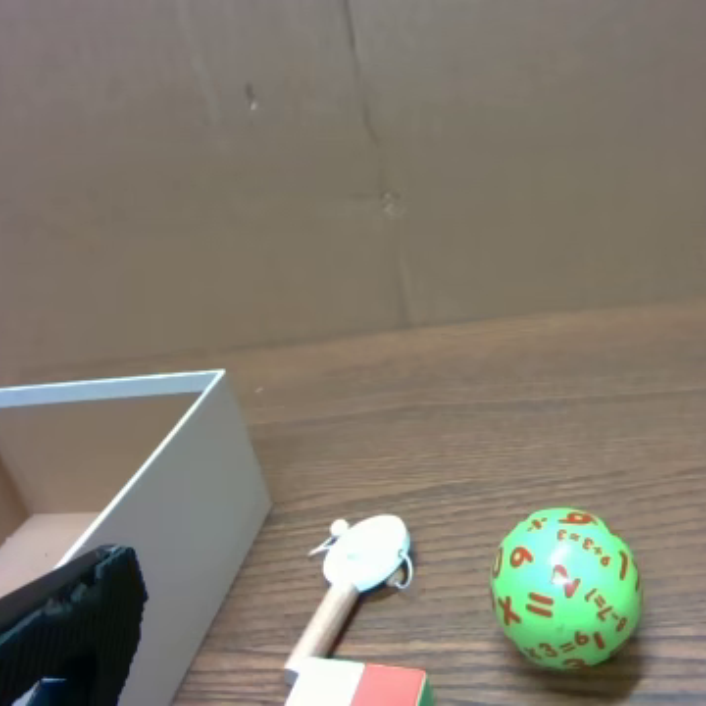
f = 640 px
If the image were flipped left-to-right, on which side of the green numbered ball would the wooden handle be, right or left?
right
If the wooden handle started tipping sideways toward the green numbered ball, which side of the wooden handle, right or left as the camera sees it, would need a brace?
right
